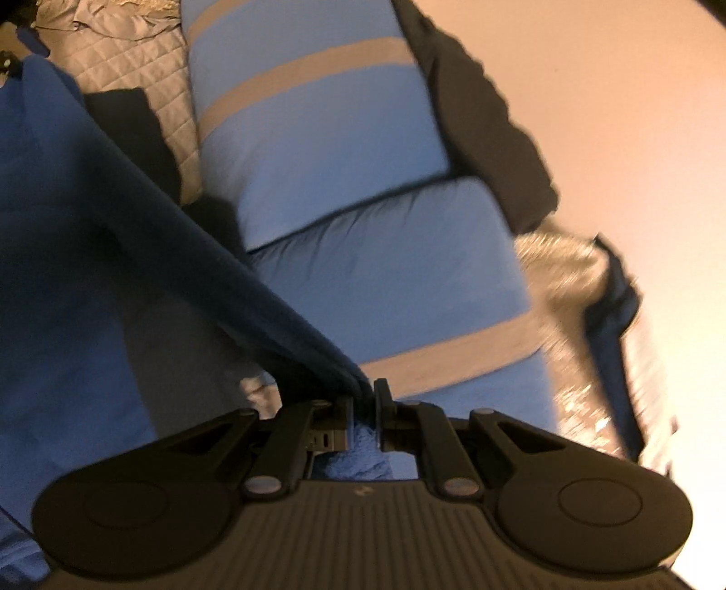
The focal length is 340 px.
the surface at column 105, row 418 depth estimate (metres) = 0.23
the surface at column 138, row 439 depth (from camera) (metres) = 0.25
sensor-to-surface at column 605, row 273 distance (metres) = 0.35
